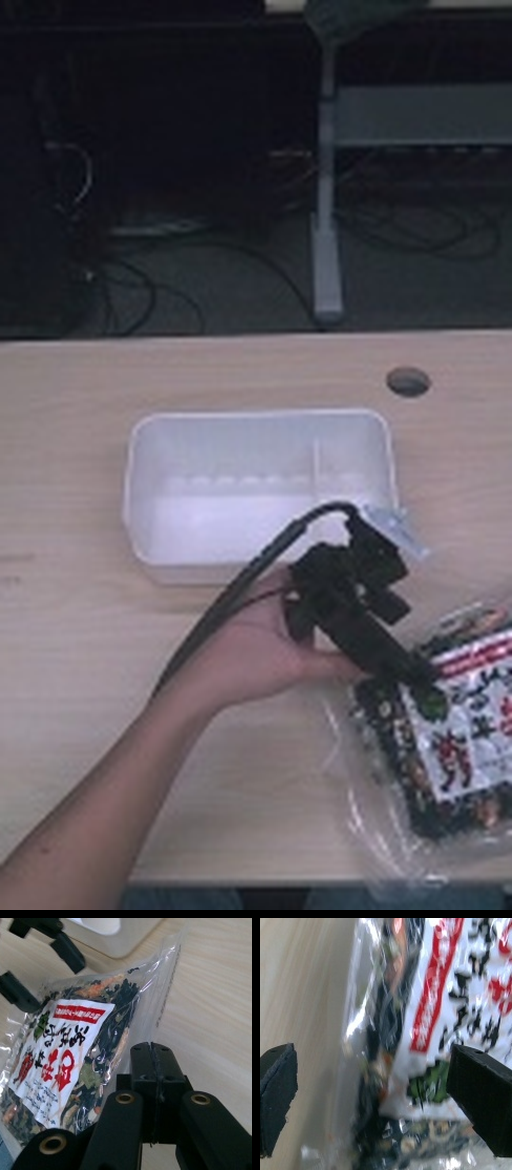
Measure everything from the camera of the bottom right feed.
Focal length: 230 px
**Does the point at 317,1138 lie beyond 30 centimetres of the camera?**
no

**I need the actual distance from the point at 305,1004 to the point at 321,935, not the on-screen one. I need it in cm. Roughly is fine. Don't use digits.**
seven centimetres

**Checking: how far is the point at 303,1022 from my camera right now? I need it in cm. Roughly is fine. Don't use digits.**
sixteen centimetres

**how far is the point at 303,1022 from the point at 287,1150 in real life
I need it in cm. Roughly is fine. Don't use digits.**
nine centimetres

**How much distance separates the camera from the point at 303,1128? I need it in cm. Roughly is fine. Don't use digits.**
fourteen centimetres

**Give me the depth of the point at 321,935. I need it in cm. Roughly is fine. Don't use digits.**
nineteen centimetres

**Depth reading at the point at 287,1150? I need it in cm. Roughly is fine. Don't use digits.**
thirteen centimetres

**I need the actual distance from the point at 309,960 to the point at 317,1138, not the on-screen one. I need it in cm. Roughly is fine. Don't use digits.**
fourteen centimetres

